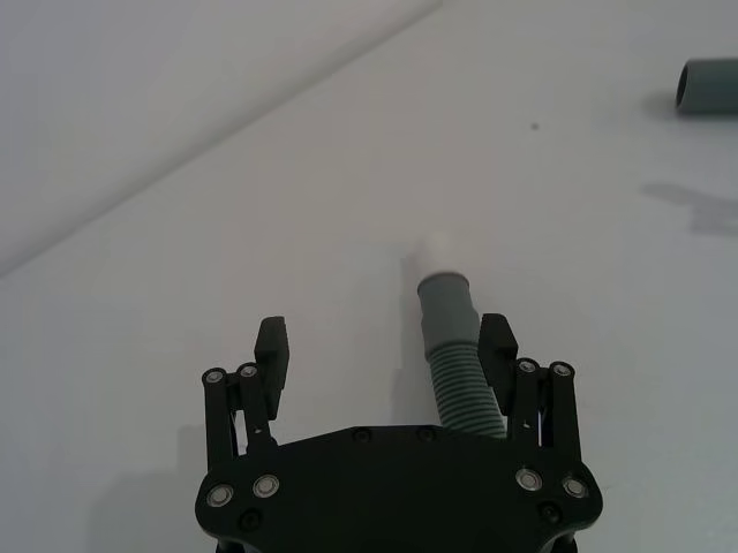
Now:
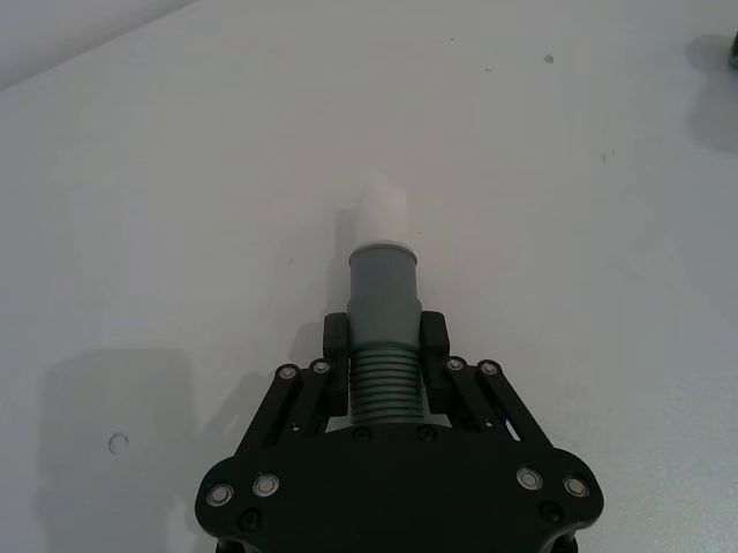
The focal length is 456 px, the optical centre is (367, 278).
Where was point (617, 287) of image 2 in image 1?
[605, 315]
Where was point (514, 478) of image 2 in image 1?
on the gripper
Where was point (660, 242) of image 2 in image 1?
[633, 280]
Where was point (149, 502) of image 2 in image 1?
hidden
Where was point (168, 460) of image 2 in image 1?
hidden
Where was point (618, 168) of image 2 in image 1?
[594, 231]
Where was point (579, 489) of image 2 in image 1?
on the gripper
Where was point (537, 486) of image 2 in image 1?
on the gripper
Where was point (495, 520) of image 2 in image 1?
on the gripper
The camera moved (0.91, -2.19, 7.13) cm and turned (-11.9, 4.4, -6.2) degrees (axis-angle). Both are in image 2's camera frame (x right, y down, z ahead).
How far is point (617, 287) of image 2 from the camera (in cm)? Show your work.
In image 1: (605, 315)
Lens distortion: small
Corrected for the turn = (605, 315) rotated by (11.9, -4.4, 6.2) degrees = (562, 243)
Shift in x = 562 − 617 = -55 px
Pixels from centre = 562 − 367 = 195 px
Depth = (focal length × move right − pixels from centre × move ahead) ÷ shift = (456 × 0.91 − 195 × 7.13) ÷ (-55) = (414.96 − 1390.35) ÷ (-55) = -975.39 ÷ (-55) = 17.7 cm
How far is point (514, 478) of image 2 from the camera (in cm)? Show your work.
In image 1: it moves with the camera, so can't triangulate
Depth ≈ 9.5 cm
